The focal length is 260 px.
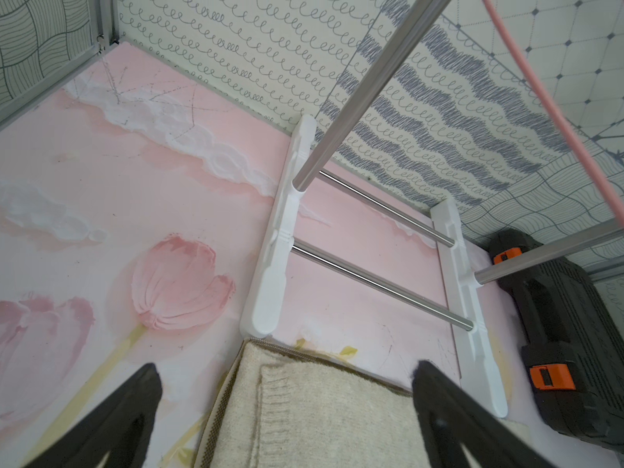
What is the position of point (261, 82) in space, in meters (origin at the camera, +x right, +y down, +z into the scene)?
(-0.096, -0.264, 0.477)

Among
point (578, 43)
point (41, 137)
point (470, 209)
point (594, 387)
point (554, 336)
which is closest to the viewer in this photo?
point (41, 137)

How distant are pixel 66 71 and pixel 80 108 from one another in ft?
0.46

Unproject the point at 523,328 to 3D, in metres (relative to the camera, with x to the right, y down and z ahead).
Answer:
(0.449, 0.190, 0.614)

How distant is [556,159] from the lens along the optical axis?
1.731 ft

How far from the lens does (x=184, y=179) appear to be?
0.35 meters

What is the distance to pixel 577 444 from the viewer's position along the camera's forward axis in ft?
1.72

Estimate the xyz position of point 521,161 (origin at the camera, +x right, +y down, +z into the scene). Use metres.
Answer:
(0.397, -0.130, 0.539)

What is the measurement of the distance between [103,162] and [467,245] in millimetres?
730

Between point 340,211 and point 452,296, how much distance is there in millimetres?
256

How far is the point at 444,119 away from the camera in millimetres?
491

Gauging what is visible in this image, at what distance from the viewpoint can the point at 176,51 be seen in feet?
1.47

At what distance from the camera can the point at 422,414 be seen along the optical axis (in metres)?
0.10

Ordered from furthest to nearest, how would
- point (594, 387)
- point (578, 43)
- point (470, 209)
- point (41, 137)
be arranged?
point (470, 209) > point (594, 387) > point (578, 43) > point (41, 137)

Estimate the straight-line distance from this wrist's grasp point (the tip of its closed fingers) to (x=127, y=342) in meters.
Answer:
0.23

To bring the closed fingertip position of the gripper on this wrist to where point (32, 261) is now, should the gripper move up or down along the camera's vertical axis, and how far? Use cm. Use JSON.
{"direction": "up", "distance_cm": 2.3}

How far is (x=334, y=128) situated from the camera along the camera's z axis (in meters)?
0.30

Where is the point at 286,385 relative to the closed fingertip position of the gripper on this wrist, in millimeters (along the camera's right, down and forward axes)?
(-19, 100, 182)

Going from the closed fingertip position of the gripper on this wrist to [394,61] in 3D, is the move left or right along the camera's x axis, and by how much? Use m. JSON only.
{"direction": "right", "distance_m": 0.082}

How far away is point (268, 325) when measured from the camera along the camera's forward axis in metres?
0.28

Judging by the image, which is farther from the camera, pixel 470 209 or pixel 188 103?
pixel 470 209

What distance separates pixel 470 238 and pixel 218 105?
67.5cm

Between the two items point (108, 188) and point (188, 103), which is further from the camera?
point (188, 103)

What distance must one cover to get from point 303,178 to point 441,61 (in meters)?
0.28

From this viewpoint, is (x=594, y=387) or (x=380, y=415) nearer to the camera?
(x=380, y=415)

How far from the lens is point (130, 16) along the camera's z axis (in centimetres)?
41.5

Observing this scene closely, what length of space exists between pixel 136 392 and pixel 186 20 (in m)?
0.53
